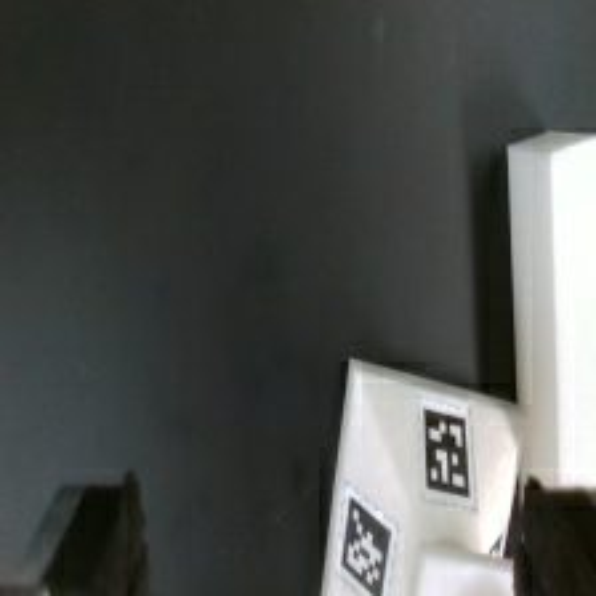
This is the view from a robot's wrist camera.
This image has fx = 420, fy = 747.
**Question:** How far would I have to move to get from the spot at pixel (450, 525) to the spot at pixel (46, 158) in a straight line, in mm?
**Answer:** about 187 mm

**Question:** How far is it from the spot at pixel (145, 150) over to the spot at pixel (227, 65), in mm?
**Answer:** about 39 mm

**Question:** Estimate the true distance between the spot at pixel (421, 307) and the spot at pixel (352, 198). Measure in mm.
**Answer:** about 44 mm

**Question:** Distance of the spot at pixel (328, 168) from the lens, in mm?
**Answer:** about 183 mm

